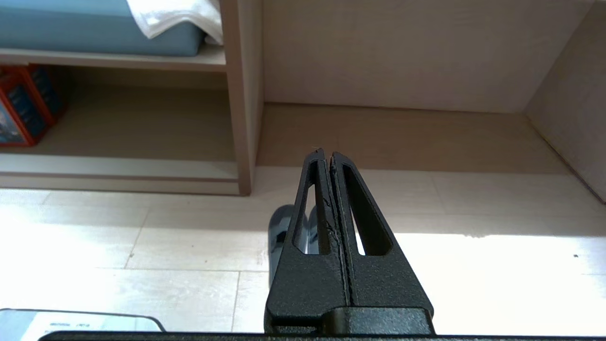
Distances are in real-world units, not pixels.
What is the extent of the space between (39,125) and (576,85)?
73.01 inches

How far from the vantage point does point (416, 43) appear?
3.748 ft

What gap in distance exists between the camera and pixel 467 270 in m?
0.813

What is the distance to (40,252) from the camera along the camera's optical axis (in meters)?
0.771

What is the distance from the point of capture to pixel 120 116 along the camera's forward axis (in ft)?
3.487

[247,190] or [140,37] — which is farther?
[247,190]

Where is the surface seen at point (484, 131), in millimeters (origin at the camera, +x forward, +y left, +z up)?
(1266, -753, 160)

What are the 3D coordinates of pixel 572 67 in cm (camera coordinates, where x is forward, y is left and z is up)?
(112.9, -100.5, 38.4)

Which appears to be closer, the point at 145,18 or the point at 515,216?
the point at 145,18

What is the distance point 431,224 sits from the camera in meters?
0.915

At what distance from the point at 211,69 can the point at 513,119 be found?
51.82 inches

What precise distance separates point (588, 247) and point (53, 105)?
1742mm

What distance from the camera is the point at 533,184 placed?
1055 millimetres

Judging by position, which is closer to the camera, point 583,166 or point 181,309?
point 181,309

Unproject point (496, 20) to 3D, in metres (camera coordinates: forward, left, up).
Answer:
(1.087, -0.692, 0.536)

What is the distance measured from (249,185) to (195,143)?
0.244 metres

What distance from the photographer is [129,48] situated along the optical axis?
25.61 inches

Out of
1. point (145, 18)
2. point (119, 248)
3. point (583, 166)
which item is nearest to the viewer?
point (145, 18)

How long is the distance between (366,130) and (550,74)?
78.5 centimetres

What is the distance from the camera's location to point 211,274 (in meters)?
0.763

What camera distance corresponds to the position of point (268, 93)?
128.5cm

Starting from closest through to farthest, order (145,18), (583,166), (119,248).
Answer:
(145,18)
(119,248)
(583,166)

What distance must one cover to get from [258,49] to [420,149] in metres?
0.686
